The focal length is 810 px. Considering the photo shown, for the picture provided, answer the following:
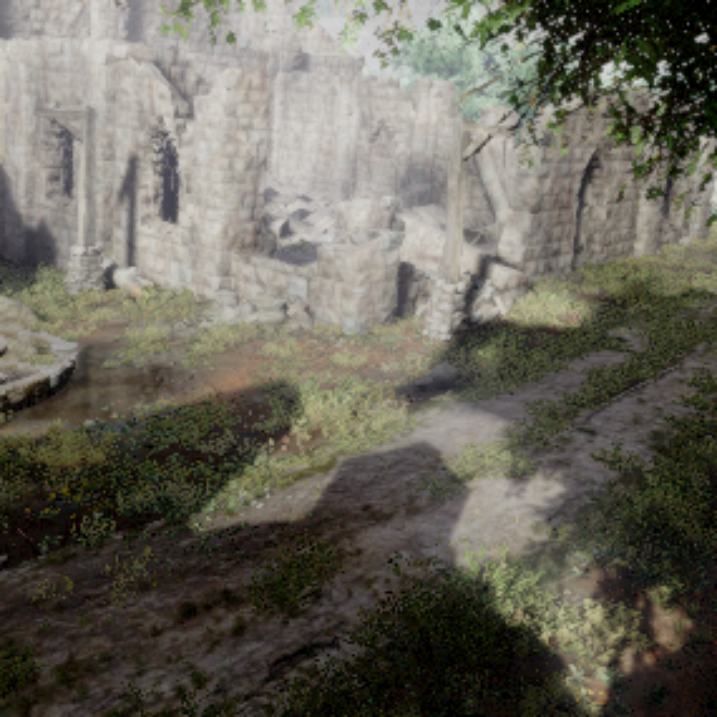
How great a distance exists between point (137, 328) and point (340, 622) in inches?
411

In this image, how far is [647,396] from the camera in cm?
1446

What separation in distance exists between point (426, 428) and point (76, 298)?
12284mm

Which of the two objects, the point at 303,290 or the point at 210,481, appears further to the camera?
the point at 303,290

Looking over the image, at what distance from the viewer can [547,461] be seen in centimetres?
1193

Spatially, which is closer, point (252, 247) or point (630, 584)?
point (630, 584)

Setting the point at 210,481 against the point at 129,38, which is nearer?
the point at 210,481

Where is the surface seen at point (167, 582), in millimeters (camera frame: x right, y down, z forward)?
(-1896, 2223, 9423)

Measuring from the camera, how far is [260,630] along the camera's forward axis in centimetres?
866

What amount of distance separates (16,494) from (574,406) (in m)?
8.27

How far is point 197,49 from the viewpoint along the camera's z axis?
117 feet

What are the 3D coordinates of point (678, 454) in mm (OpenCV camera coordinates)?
(4784, 1421, 11903)

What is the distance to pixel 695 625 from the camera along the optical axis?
28.3 feet

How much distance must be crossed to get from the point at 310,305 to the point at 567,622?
11781mm

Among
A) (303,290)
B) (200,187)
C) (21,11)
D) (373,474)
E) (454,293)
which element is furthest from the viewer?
(21,11)

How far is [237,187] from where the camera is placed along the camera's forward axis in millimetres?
20320

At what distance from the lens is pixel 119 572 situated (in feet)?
31.5

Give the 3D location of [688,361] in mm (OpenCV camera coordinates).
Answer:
(6937, 83, 16406)

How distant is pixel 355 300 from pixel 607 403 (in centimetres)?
596

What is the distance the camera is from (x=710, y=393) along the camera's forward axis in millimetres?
14522

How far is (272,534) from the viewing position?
405 inches

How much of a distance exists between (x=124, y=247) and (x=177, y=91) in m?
4.71

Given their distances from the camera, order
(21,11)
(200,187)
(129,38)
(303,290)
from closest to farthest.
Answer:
(303,290), (200,187), (21,11), (129,38)
